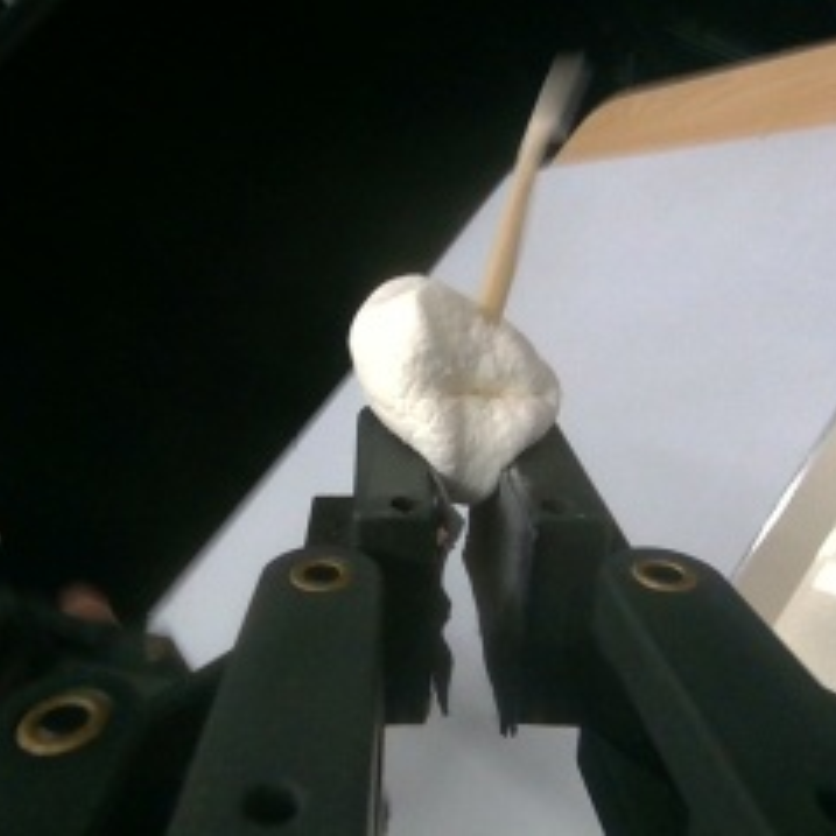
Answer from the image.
Width-wise, the marshmallow located at [459, 383] comes in at 2.8 centimetres.
The z-distance from the camera to the marshmallow located at [459, 383] is 9.5 centimetres.
